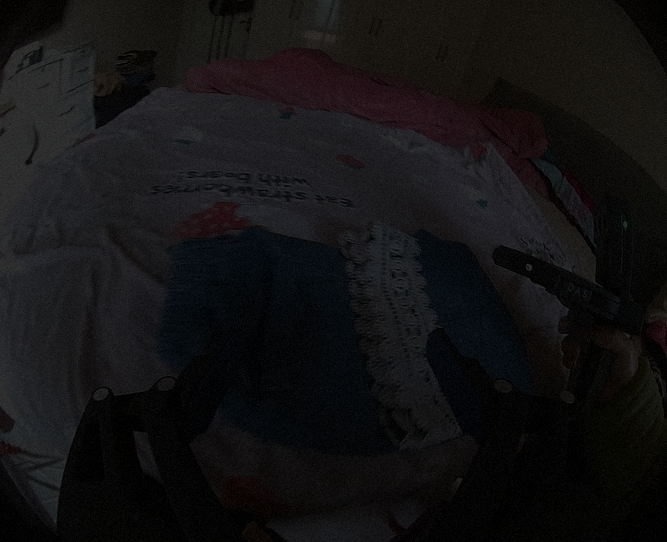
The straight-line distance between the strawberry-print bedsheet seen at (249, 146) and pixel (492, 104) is 227.2 cm.
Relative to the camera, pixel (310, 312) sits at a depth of 17.9 cm.
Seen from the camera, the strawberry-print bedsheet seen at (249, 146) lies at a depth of 38.4 cm.
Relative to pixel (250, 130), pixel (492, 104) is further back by 113.6 cm.
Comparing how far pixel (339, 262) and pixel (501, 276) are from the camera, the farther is pixel (501, 276).
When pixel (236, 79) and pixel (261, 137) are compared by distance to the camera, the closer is pixel (261, 137).
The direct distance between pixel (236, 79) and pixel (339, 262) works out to 77.5 cm.
